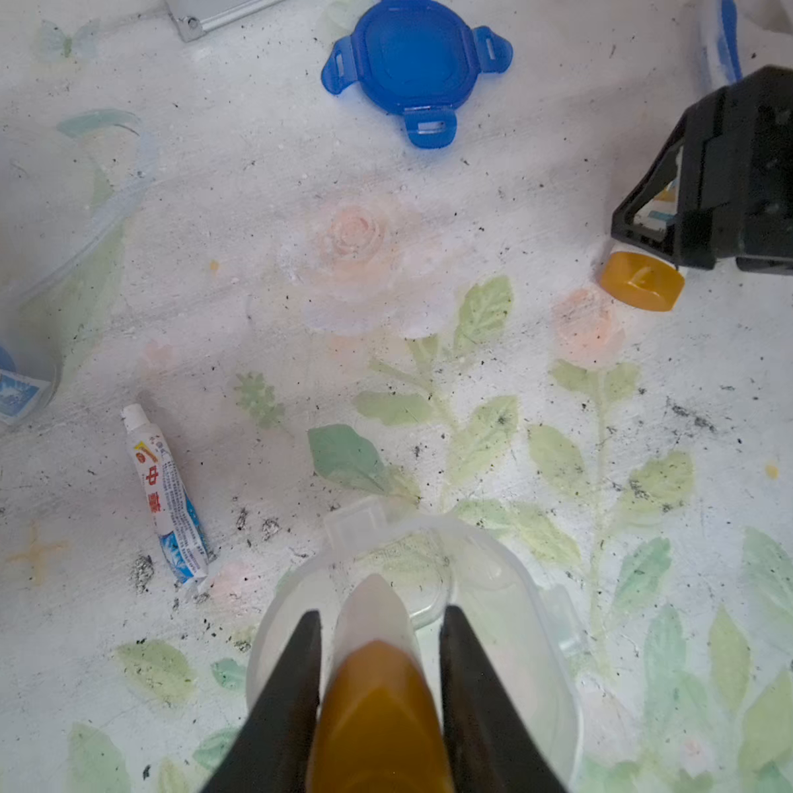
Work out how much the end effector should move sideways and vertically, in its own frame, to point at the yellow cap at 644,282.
5.9 inches right, then 0.8 inches up.
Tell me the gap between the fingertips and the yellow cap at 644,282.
~9.7 inches.
